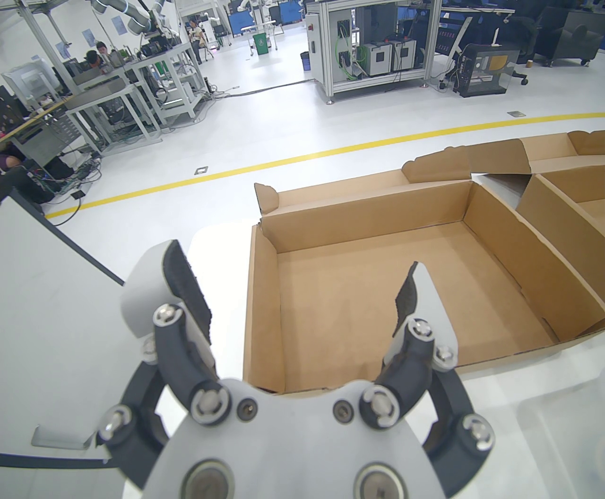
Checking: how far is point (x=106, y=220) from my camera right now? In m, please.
About 1.947 metres.

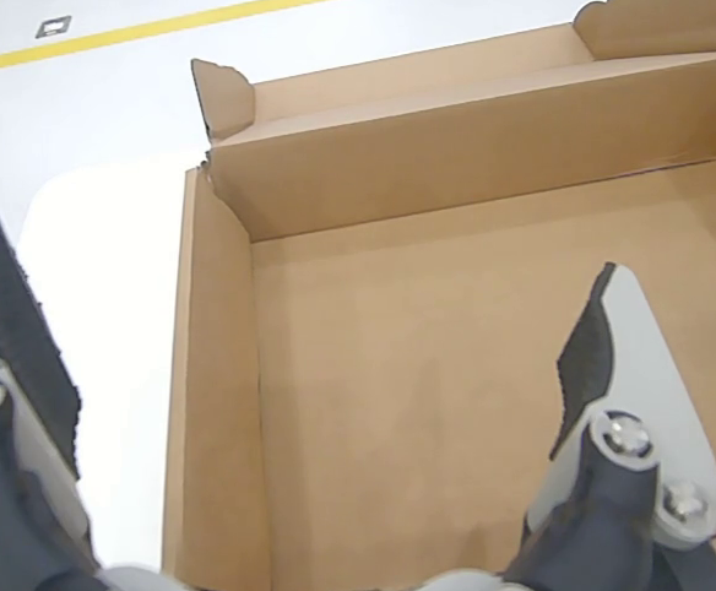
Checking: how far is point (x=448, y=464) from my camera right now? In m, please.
About 0.272 metres.

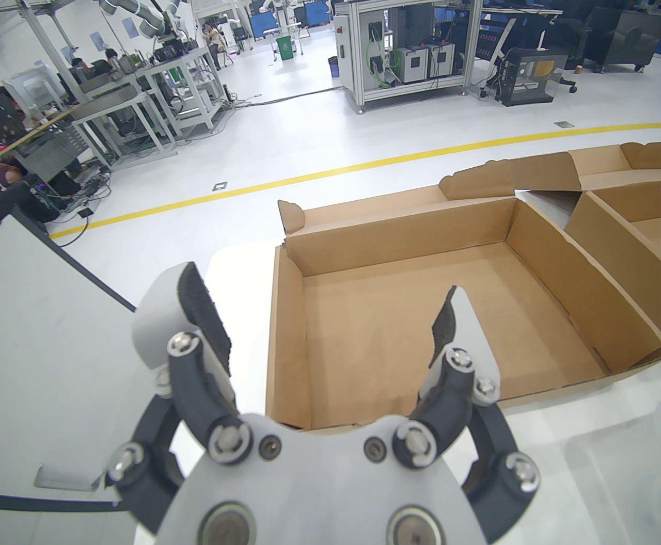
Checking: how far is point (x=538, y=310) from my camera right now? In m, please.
About 0.264 metres.

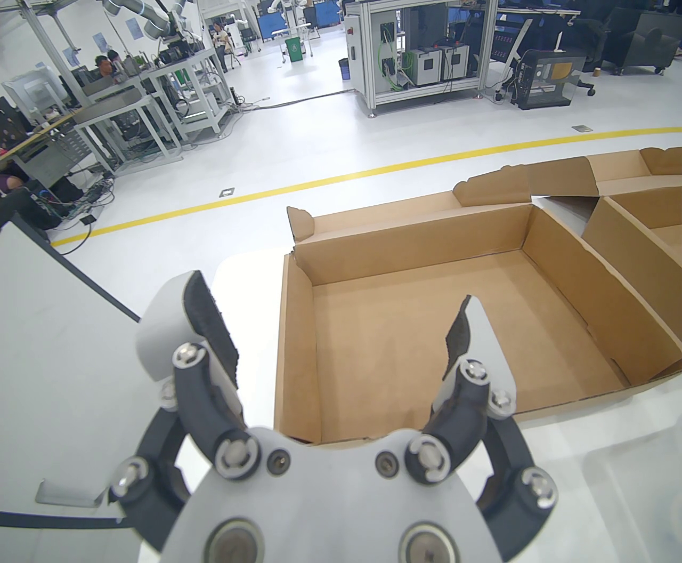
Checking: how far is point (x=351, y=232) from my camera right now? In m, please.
About 0.337 metres.

